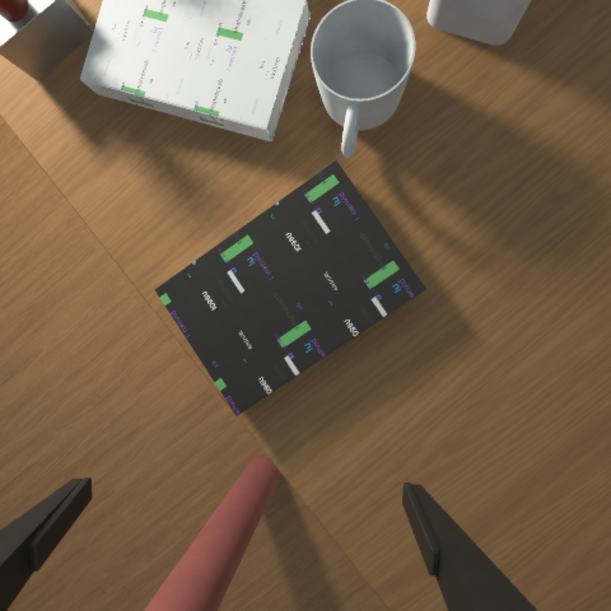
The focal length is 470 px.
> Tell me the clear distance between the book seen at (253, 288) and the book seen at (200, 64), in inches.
2.4 inches
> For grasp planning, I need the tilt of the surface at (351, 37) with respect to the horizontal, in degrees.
86 deg
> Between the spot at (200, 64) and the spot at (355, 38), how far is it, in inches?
5.8 inches
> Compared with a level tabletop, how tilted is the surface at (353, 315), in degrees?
0 deg
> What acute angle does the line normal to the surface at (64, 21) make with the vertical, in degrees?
90 deg
